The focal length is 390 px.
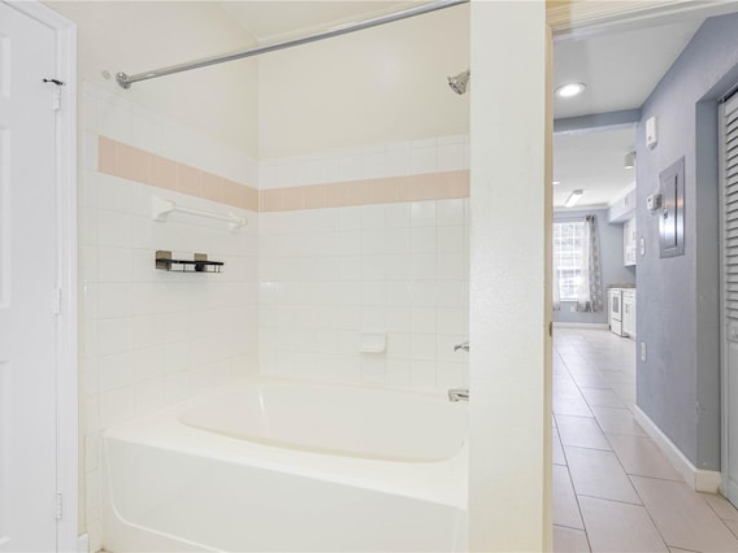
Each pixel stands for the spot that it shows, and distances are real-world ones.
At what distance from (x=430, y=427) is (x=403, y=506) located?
84 centimetres

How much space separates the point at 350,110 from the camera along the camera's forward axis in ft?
7.65

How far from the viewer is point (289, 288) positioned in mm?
2535

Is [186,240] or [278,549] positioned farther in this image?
[186,240]

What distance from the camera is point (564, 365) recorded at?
4.76m

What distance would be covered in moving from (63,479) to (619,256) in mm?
8665

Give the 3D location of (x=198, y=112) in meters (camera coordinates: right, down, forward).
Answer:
(-0.91, -0.88, 2.15)

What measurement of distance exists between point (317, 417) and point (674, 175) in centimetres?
261

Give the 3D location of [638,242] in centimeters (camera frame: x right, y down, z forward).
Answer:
(220, -28, 313)

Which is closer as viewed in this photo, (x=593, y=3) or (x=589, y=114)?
(x=593, y=3)

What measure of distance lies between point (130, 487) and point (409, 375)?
137 cm

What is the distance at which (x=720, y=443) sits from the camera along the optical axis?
2055 millimetres

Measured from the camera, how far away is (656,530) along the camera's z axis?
1.77 metres

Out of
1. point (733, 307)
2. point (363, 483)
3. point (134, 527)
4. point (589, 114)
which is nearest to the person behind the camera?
point (363, 483)

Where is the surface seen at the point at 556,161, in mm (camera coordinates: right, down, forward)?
(2323, -1421, 4779)

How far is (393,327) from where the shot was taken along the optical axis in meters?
2.28

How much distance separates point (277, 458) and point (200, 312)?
1079 mm

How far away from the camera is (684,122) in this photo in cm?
230

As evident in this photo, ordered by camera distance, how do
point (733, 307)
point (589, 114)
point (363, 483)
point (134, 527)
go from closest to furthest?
point (363, 483), point (134, 527), point (733, 307), point (589, 114)

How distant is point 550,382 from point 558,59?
7.59ft

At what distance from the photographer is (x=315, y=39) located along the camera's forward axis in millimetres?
1549

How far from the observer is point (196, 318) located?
2155mm

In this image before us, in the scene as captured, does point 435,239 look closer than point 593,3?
No
